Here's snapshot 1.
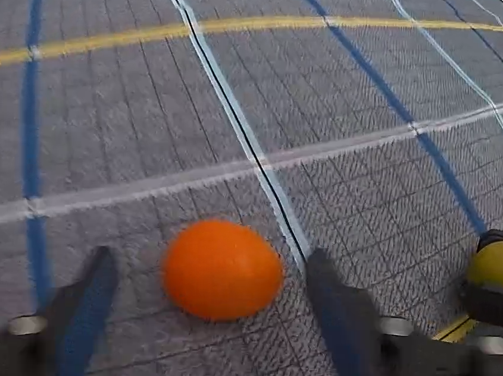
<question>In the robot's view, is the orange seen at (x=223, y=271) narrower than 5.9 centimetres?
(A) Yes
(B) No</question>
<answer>(A)</answer>
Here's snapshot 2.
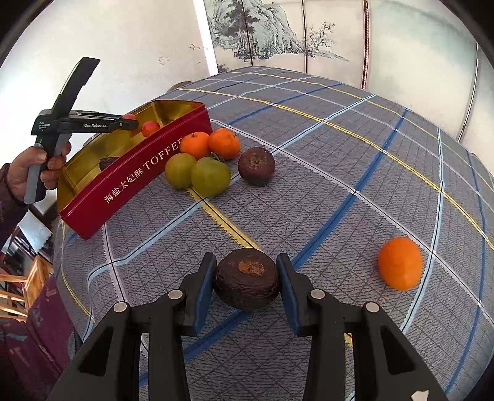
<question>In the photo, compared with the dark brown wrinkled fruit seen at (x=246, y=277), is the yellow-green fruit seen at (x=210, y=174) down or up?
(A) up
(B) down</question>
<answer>(A)</answer>
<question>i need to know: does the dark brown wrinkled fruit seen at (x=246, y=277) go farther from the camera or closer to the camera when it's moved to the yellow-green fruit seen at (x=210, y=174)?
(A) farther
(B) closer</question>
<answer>(A)</answer>
